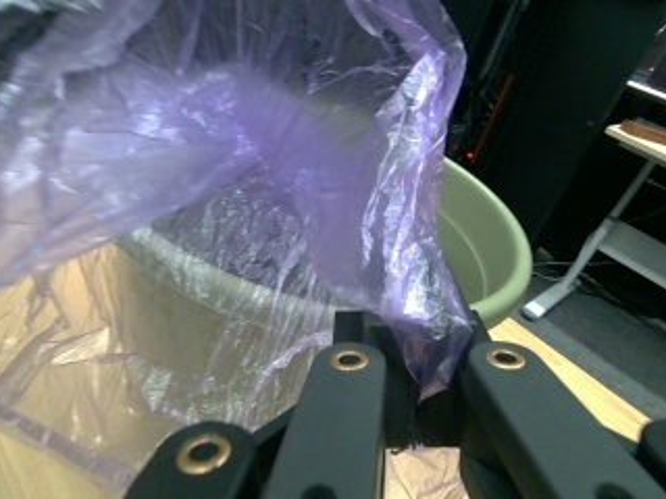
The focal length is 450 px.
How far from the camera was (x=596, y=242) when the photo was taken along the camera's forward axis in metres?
1.74

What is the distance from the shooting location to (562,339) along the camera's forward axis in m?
1.62

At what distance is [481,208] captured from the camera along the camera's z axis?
0.26m

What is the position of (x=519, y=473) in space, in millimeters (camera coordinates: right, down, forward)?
(22, 27, 53)

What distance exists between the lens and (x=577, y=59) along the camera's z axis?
5.130ft

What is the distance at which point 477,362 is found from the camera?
0.222 ft

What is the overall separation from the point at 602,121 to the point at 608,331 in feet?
2.77

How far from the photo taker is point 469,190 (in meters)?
0.27

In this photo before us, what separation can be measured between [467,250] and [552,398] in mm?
214

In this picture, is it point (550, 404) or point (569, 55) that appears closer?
point (550, 404)

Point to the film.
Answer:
(180,134)

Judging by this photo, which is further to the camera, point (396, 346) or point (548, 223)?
point (548, 223)

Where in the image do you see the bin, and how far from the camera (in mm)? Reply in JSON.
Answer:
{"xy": [483, 240], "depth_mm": 254}

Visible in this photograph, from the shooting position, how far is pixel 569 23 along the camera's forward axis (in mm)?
1624

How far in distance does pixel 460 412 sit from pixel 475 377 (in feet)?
0.05

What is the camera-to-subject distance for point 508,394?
0.198ft

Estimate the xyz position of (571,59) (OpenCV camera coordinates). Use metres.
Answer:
(0.870, -0.696, 1.590)

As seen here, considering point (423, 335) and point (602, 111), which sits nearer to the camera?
point (423, 335)

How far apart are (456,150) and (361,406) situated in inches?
82.19
